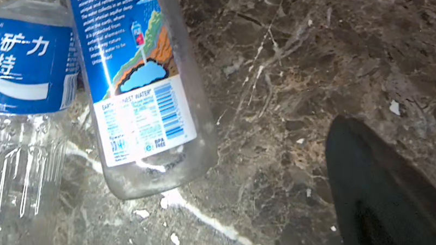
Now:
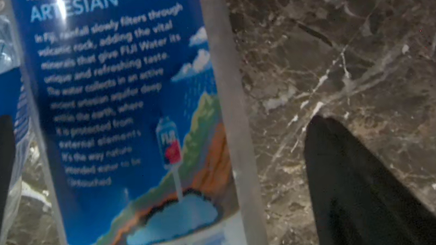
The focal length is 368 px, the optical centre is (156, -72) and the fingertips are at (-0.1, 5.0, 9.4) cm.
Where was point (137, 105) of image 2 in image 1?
[122, 16]
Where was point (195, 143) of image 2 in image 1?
[151, 35]
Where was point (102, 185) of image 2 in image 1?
[108, 59]
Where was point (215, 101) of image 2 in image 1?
[160, 15]
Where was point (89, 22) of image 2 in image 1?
out of view
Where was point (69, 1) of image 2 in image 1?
out of view
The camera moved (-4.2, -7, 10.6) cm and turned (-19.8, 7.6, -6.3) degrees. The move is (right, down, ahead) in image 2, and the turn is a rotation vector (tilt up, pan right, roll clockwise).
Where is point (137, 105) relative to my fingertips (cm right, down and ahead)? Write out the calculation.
Match in image 1: (122, 16)
Lens distortion: small
With the camera's turn undone = (122, 16) rotated by (19.8, -7.6, 6.3) degrees = (70, -119)
Parallax in y = -119 - 105 = -224 px
Pixels from centre = -119 - (-72) = -47 px
Depth = (focal length × move down - pixels from centre × move ahead) / parallax = (368 × (-7) - (-47) × 10.6) / (-224) = (-2576 - (-498.2)) / (-224) = -2077.8 / (-224) = 9.3 cm
Right of the camera ≈ -0.5 cm
Down from the camera ≈ 4.2 cm
Offset = (right, down, depth) - fingertips = (-0.5, 4.2, 9.3) - (-0.1, 5.0, 9.4) = (-0.4, -0.8, -0.1) cm
Would closing now pinch that exact spot? yes
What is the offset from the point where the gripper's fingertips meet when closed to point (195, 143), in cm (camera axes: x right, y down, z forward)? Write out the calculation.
Match in image 1: (151, 35)
Lens distortion: small
With the camera's turn undone = (151, 35) rotated by (19.8, -7.6, 6.3) degrees = (98, -98)
Parallax in y = -98 - 143 = -241 px
Pixels from centre = -98 - (-72) = -26 px
Depth = (focal length × move down - pixels from centre × move ahead) / parallax = (368 × (-7) - (-26) × 10.6) / (-241) = (-2576 - (-275.6)) / (-241) = -2300.4 / (-241) = 9.5 cm
Right of the camera ≈ 1.0 cm
Down from the camera ≈ 5.2 cm
Offset = (right, down, depth) - fingertips = (1.0, 5.2, 9.5) - (-0.1, 5.0, 9.4) = (1.1, 0.2, 0.1) cm
Would closing now pinch that exact spot? yes
